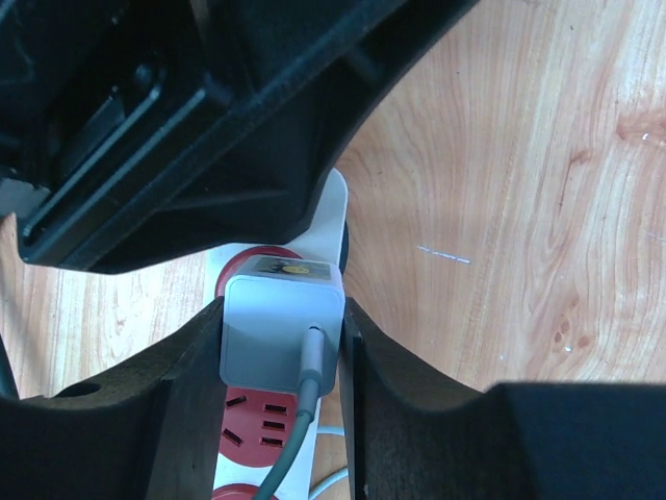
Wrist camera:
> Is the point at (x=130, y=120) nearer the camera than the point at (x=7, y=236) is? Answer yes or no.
Yes.
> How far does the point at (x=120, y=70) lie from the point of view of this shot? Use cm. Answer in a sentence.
That's 6.6 centimetres.
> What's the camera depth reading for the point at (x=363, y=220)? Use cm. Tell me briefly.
About 18.6 centimetres.
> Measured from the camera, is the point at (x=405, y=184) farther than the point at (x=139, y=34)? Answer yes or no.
Yes.
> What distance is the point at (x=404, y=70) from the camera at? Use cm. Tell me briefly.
7.3 centimetres from the camera.
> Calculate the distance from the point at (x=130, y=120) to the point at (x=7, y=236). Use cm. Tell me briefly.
Straight line: 16.0 centimetres.
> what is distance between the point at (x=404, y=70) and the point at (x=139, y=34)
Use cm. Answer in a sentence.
That's roughly 4.1 centimetres.
